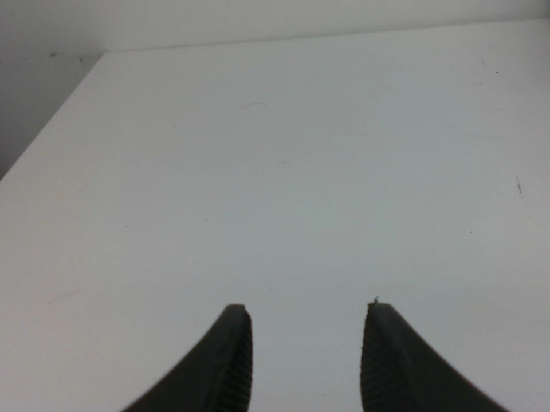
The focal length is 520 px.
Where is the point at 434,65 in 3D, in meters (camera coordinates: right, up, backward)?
(0.146, 0.129, -0.471)

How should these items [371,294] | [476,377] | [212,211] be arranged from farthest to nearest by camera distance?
[212,211]
[371,294]
[476,377]

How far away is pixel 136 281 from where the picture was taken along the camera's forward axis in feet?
1.040

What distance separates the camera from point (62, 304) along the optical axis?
12.26 inches

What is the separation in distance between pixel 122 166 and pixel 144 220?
73mm

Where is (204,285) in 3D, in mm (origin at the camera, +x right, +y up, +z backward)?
(-41, -47, -308)

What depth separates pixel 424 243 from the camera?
12.19 inches

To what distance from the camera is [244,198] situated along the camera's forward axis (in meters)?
0.364

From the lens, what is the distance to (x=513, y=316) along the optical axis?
0.865 ft

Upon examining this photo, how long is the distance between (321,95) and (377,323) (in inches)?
14.78

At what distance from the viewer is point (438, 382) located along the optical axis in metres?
0.081

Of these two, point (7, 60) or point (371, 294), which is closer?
point (371, 294)

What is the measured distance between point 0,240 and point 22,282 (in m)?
0.053

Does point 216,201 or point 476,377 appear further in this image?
point 216,201

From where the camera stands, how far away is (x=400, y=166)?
0.368 meters

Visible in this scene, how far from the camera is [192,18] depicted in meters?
0.556

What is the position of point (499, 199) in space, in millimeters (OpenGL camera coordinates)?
(145, 4, -329)

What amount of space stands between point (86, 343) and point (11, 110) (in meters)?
0.476

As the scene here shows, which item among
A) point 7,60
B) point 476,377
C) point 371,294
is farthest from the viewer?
point 7,60

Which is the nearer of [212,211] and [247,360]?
[247,360]

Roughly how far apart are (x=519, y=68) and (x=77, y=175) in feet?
1.255

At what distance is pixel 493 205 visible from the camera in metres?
0.326

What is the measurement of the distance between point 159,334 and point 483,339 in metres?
0.170
